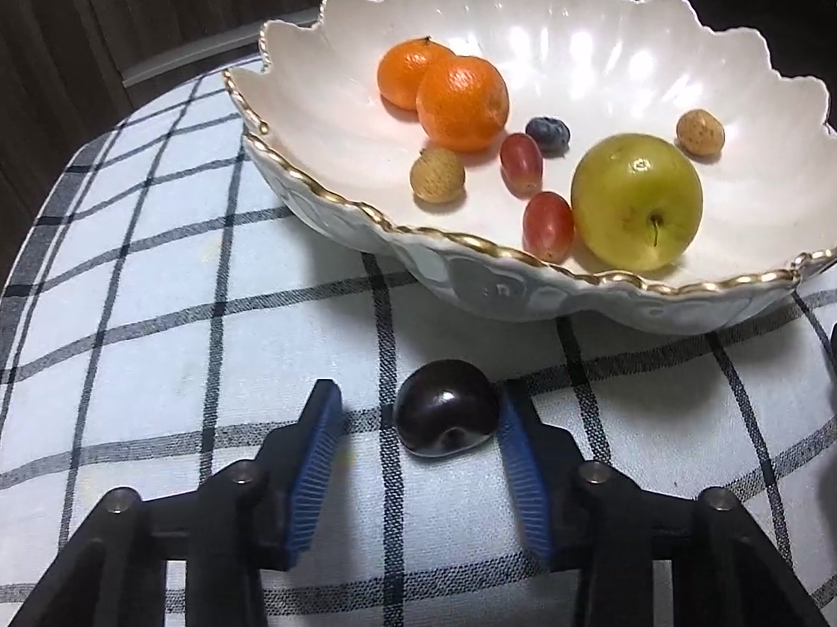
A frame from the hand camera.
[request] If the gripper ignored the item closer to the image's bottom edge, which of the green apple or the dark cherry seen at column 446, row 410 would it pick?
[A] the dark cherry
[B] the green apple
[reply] B
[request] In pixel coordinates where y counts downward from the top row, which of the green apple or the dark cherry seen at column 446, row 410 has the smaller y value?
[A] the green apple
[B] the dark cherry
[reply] A
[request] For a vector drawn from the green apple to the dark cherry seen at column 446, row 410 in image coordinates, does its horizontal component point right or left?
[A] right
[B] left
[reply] B
